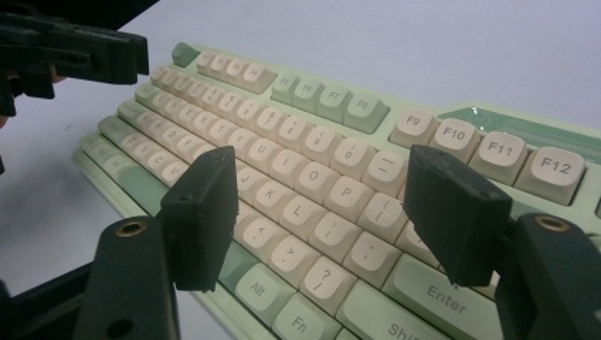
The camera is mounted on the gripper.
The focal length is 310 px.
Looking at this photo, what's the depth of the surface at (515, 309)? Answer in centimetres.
The surface at (515, 309) sits about 6.4cm away.

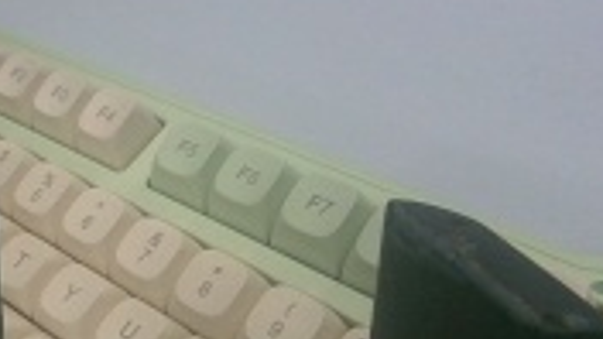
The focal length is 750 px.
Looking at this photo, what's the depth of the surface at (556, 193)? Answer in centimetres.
The surface at (556, 193) sits about 21.4cm away.

